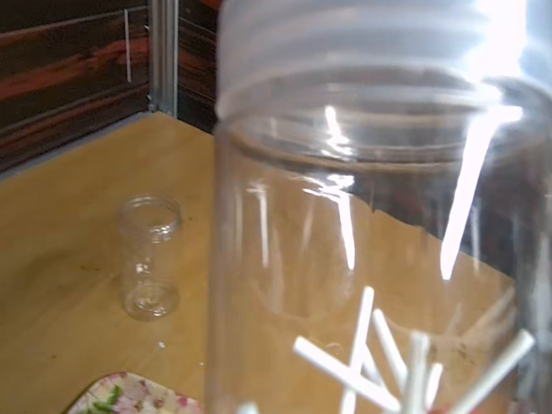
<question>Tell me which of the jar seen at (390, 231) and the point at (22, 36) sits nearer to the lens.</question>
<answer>the jar seen at (390, 231)</answer>
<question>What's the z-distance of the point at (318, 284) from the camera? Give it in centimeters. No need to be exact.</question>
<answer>around 6 centimeters</answer>
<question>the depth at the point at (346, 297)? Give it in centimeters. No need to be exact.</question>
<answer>around 6 centimeters</answer>
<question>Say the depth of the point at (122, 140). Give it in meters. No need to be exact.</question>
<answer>around 0.73 meters</answer>
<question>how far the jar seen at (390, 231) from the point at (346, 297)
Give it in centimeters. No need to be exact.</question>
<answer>around 1 centimeter</answer>
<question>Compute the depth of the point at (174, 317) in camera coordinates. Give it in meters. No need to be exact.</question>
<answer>around 0.49 meters</answer>
